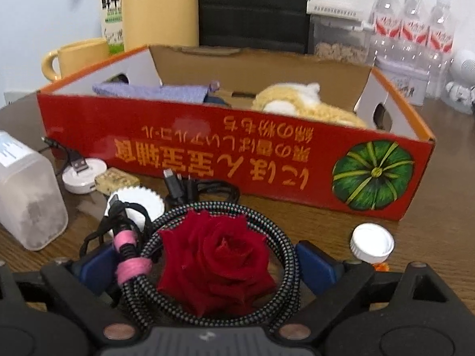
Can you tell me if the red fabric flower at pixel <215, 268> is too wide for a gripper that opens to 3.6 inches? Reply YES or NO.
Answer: NO.
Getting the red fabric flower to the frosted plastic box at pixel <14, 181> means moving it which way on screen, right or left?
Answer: Left.
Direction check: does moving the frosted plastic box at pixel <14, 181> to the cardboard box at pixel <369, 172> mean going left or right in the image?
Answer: Right.
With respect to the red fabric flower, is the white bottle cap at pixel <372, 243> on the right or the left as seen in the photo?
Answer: Right.
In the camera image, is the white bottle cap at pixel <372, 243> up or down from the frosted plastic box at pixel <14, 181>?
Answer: Down.
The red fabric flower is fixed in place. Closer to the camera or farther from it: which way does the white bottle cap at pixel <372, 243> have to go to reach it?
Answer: Closer.
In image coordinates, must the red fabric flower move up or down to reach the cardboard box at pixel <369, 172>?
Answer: Up.
